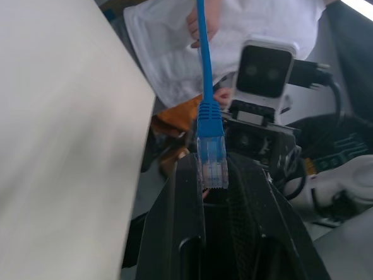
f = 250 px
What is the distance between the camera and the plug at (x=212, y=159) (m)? 0.091 meters
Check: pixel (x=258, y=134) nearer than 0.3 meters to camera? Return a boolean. True
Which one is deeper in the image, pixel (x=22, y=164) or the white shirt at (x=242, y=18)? The white shirt at (x=242, y=18)
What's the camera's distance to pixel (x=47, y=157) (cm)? 24.4 centimeters
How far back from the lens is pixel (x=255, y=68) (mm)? 192 millimeters
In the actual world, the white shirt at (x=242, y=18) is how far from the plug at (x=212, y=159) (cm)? 74.4 centimeters
